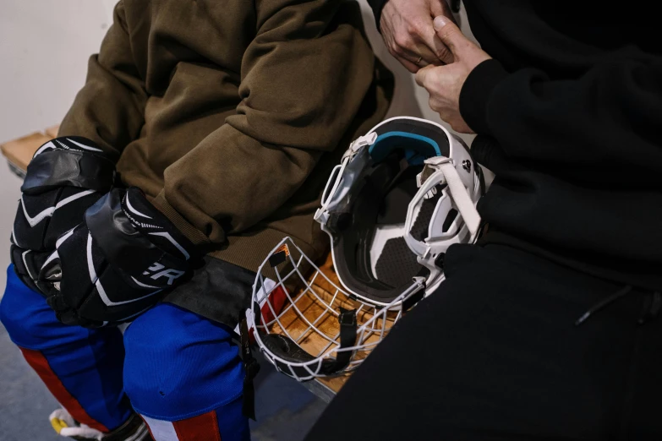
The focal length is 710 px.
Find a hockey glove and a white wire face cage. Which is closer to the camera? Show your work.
Hockey glove: pixel (115, 262), depth ≈ 85.6 cm
White wire face cage: pixel (316, 317), depth ≈ 94.8 cm
Comparison: 85.6 < 94.8
Closer: hockey glove
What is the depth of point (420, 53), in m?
0.885
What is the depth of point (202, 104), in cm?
97.9
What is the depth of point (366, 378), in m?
0.715
